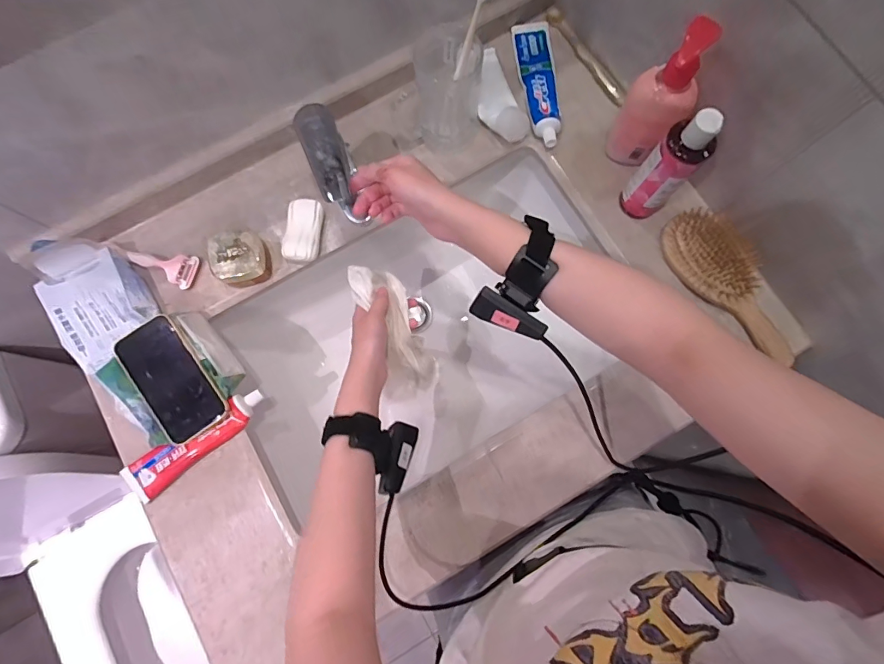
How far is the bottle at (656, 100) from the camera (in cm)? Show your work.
Edges: (721, 33), (606, 154)
True size across the view ≈ 19.1 cm
Apparent size = √((721 − 606)² + (154 − 33)²) = 167 px
Focal length ≈ 430 px
Distance from the camera = focal length × true size ÷ apparent size = 430 × 19.1 ÷ 167 = 49.2 cm
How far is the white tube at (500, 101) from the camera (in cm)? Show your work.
Edges: (484, 50), (525, 137)
True size across the view ≈ 13.0 cm
Apparent size = √((525 − 484)² + (137 − 50)²) = 96 px
Distance from the camera = focal length × true size ÷ apparent size = 430 × 13.0 ÷ 96 = 58.2 cm
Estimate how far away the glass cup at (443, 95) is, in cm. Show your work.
Edges: (447, 23), (447, 151)
True size across the view ≈ 15.8 cm
Apparent size = 151 − 23 = 128 px
Distance from the camera = focal length × true size ÷ apparent size = 430 × 15.8 ÷ 128 = 53.1 cm
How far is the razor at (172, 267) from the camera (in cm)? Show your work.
Edges: (105, 245), (200, 261)
True size across the view ≈ 12.3 cm
Apparent size = √((200 − 105)² + (261 − 245)²) = 96 px
Distance from the camera = focal length × true size ÷ apparent size = 430 × 12.3 ÷ 96 = 55.1 cm
